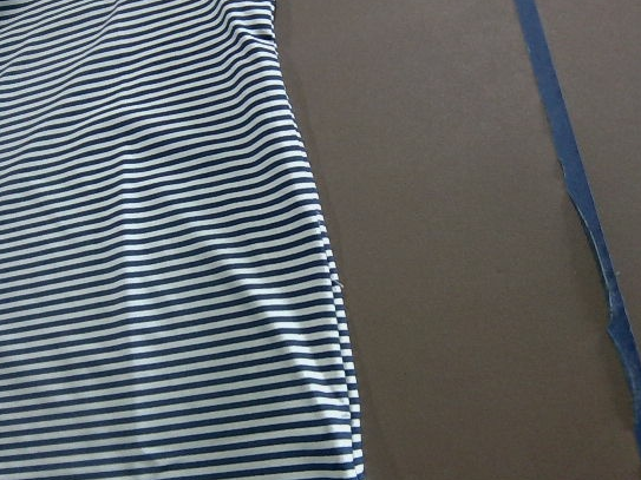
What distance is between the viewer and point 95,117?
33.7cm

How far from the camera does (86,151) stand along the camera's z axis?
0.334m

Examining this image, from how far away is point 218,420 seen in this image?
0.884ft

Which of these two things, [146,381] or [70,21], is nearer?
[146,381]

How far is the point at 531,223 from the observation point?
25.6 centimetres

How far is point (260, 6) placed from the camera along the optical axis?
1.073ft

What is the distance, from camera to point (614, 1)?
0.272m

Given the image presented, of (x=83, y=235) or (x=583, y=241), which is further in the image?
(x=83, y=235)

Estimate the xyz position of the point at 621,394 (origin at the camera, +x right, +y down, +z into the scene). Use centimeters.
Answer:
(12.7, 6.5, 22.8)

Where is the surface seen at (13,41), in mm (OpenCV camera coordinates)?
(-208, -135, 373)

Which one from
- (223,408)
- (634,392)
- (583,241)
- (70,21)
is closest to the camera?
(634,392)

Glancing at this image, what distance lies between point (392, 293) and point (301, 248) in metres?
0.052

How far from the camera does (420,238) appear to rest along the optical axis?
0.269m

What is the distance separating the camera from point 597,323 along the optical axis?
0.237 meters

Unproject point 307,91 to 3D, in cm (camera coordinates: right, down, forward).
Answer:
(-0.7, -8.4, 30.9)

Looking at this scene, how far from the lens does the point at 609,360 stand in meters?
0.232

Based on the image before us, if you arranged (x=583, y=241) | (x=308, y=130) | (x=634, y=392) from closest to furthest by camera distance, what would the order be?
(x=634, y=392) → (x=583, y=241) → (x=308, y=130)

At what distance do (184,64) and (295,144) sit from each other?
9.9 centimetres

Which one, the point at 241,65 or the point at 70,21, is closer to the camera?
the point at 241,65

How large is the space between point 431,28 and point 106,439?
27.7cm

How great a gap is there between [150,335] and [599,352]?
21.9cm

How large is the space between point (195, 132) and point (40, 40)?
143 millimetres

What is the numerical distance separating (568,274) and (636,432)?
70 millimetres
